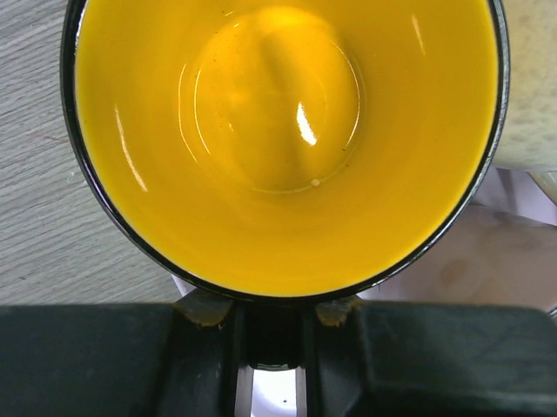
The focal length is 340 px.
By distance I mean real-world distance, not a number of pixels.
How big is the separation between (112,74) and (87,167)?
2.4 centimetres

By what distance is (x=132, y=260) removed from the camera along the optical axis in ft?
0.55

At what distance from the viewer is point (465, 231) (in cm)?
14.0

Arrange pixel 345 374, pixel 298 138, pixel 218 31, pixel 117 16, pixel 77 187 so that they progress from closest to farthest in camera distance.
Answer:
pixel 345 374, pixel 117 16, pixel 218 31, pixel 298 138, pixel 77 187

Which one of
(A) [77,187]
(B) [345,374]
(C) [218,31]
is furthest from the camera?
(A) [77,187]

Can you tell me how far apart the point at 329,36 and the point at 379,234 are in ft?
0.25

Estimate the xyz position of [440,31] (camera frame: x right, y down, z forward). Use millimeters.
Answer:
(40, -44, 83)

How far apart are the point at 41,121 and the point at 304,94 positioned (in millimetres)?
114

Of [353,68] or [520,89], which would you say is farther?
[353,68]

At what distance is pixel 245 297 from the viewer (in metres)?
0.08

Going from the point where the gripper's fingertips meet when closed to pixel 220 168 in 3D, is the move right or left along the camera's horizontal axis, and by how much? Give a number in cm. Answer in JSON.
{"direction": "left", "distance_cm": 2.0}

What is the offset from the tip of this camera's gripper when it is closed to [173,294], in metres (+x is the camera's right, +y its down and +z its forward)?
(-0.051, 0.026, 0.024)

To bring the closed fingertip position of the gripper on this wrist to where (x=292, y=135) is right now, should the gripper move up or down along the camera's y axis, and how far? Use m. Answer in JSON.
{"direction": "up", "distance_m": 0.046}

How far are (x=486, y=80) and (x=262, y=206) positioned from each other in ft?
0.25

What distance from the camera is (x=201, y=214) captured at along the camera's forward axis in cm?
10.0

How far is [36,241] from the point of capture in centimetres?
15.9

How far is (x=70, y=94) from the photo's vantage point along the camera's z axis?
0.07 meters

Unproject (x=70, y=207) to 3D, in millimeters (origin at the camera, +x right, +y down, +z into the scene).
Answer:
(-97, -1, 157)

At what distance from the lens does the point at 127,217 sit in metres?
0.08

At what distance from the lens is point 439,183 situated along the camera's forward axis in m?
0.09

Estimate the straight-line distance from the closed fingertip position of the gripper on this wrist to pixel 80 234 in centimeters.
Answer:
9.3

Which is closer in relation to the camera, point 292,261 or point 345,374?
point 345,374

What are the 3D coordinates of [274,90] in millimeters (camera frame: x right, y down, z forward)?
(-2, -45, 130)

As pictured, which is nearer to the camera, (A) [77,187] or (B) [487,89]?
(B) [487,89]

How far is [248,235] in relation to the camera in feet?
0.33

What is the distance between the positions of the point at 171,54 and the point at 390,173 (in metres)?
0.07

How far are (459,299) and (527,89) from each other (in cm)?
6.7
